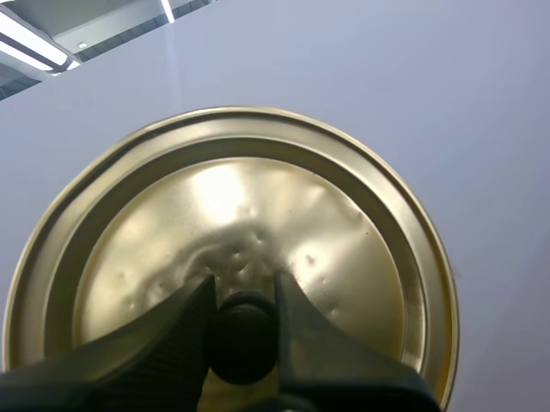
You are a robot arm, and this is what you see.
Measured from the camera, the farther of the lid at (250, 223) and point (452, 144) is point (452, 144).
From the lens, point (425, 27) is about thirty-six centimetres away.
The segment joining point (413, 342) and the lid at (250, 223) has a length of eight centimetres.
